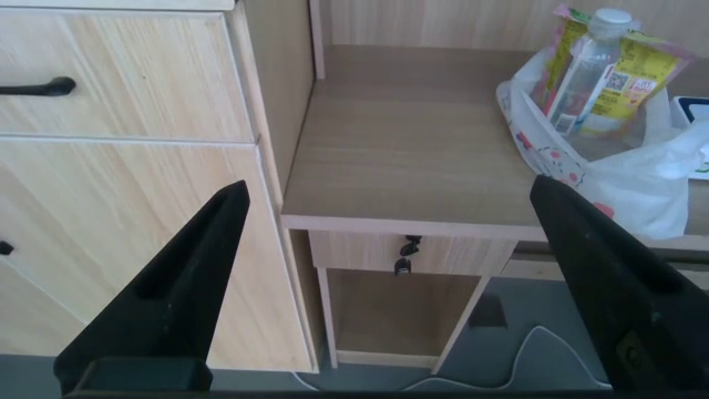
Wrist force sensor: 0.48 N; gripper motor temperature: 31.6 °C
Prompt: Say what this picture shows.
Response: A gripper's dark jaws are in front of pale wooden furniture with drawers and a desk-like surface, where a white plastic bag holds a bottle and colourful packaging.

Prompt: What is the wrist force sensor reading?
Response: The wrist force sensor reads 0.48 N.

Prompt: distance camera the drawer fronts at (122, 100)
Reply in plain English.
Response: About 13.1in.

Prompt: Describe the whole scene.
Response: Light wood-grain furniture fills most of the view, with drawer or door fronts on the left and a flat surface in the middle. A white plastic bag with a clear bottle and yellow and pink packaging sits on the right of that surface. Below is a small unit with a keyed lock and an open compartment, a pale cable runs along the grey floor, and two dark gripper jaws reach in from the bottom corners.

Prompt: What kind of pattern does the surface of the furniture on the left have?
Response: It has a pale wood-grain pattern.

